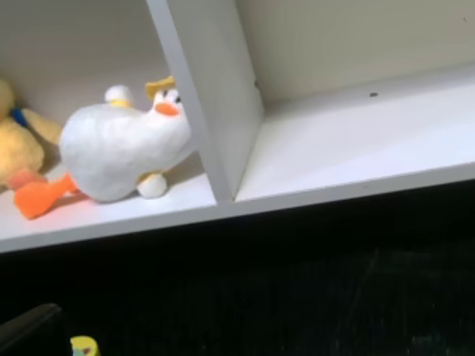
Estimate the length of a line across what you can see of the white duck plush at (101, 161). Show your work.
Actual span: about 7.4 cm
Opposite edges: (92, 105), (108, 200)
Apparent span = sqrt((108 - 92)^2 + (200 - 105)^2) = 96 px
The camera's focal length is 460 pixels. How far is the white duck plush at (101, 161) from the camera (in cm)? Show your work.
Distance from the camera = focal length * actual span / apparent span = 460 * 7.4 / 96 = 35.5 cm
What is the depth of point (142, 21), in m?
0.435
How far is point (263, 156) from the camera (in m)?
0.378
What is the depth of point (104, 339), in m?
0.357
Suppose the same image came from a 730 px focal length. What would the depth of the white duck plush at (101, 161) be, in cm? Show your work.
Distance from the camera = focal length * actual span / apparent span = 730 * 7.4 / 96 = 56.3 cm
